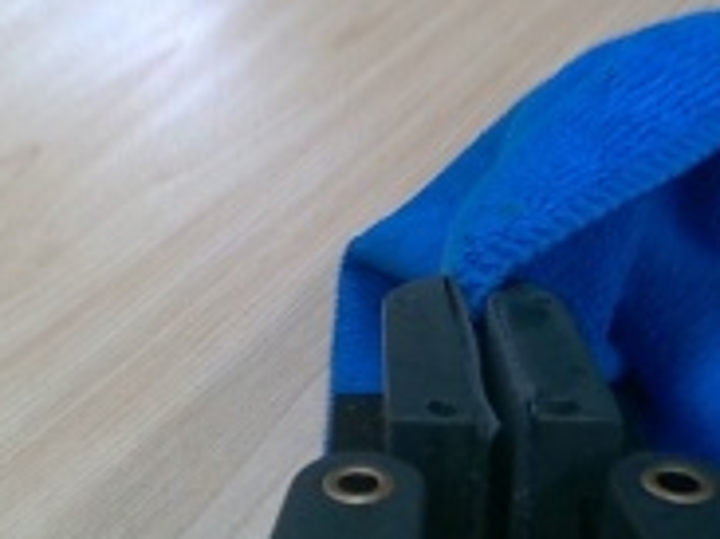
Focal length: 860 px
* **more remote of point (92,356) and point (300,68):** Point (300,68).
* **viewer distance to point (206,194):** 29.6 centimeters.
* **d(point (139,100), point (206,194)):** 5.9 centimeters.
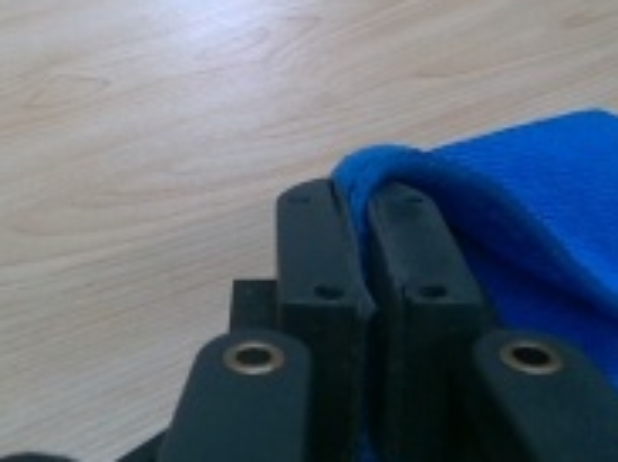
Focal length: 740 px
* **more remote of point (227,443) and point (433,261):** Point (433,261).
* **viewer distance to point (99,163):** 24.7 centimeters.
* **d(point (342,396), point (227,443)):** 2.2 centimeters.
